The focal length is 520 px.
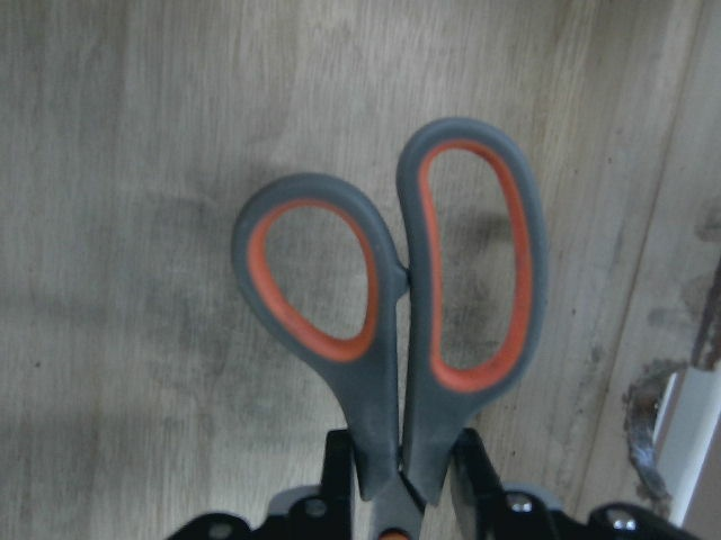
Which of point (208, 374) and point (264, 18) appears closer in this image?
point (264, 18)

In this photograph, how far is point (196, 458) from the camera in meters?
0.196

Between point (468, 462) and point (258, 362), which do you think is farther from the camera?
point (258, 362)

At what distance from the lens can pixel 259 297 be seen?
0.136m

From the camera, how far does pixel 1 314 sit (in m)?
0.172

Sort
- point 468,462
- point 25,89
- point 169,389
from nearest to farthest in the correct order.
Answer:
point 468,462
point 25,89
point 169,389

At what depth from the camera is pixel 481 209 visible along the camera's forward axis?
0.623 feet

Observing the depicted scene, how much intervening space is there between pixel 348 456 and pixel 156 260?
3.59 inches

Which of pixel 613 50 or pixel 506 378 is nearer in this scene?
pixel 506 378

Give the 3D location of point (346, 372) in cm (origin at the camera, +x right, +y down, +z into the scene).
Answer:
(-0.4, 2.6, 13.7)

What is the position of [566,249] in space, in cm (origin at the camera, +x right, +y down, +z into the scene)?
(7.3, -0.8, 18.8)

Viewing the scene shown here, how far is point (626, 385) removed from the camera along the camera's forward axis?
0.165m

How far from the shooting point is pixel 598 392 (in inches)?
6.78

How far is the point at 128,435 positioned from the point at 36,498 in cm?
4.2

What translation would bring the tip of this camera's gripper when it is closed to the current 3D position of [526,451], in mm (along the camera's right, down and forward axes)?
(52, 12, 43)

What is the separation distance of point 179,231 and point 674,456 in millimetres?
193

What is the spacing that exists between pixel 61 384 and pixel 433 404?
0.130 metres

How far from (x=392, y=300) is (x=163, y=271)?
86 mm

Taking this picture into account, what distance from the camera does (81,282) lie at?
173mm

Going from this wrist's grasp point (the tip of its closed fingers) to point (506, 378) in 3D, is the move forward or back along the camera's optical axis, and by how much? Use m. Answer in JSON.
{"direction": "back", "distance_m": 0.022}

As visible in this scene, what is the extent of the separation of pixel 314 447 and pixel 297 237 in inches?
3.27

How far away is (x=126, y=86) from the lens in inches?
6.31

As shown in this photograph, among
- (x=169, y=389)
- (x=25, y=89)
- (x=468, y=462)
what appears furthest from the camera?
(x=169, y=389)

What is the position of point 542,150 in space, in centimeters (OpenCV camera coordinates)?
(6.5, -4.4, 18.8)

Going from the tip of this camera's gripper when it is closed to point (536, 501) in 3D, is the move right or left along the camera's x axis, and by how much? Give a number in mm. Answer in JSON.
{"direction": "right", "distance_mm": 26}

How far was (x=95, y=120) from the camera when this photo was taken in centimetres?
16.1

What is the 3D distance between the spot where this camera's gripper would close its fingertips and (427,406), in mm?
32
